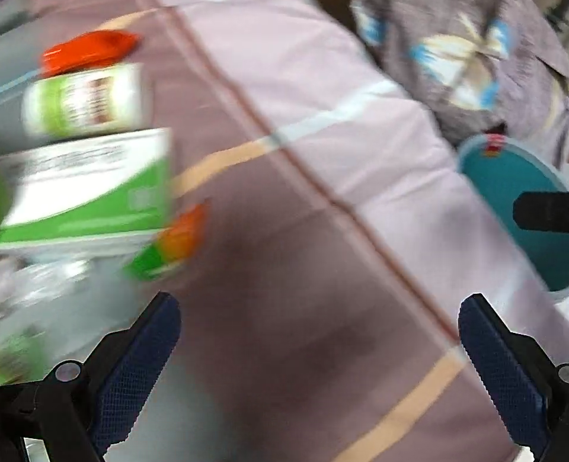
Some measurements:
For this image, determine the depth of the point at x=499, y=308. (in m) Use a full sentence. The point at x=499, y=308 is at a depth of 0.226 meters.
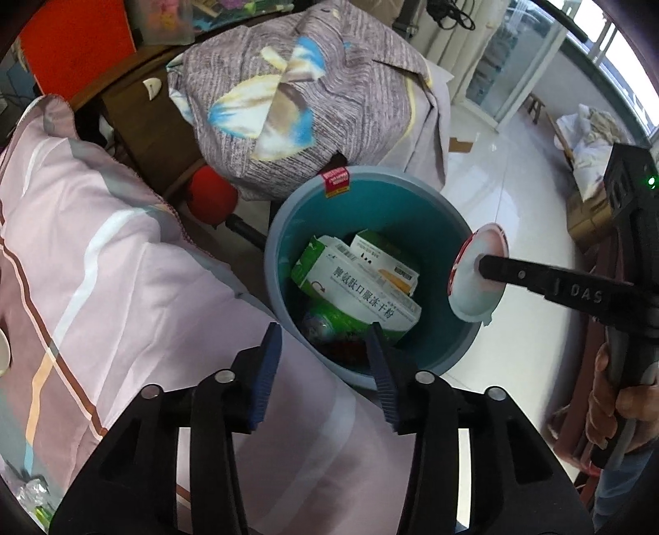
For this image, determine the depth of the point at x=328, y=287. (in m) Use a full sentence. The point at x=328, y=287 is at a depth of 0.317 meters.
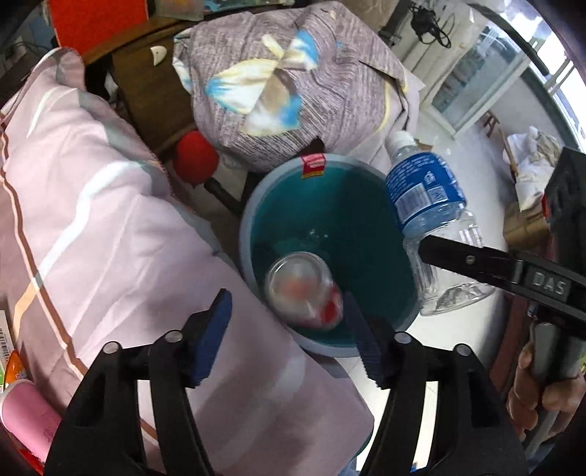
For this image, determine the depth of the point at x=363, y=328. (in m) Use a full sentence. The point at x=363, y=328 is at a depth of 0.087 meters.
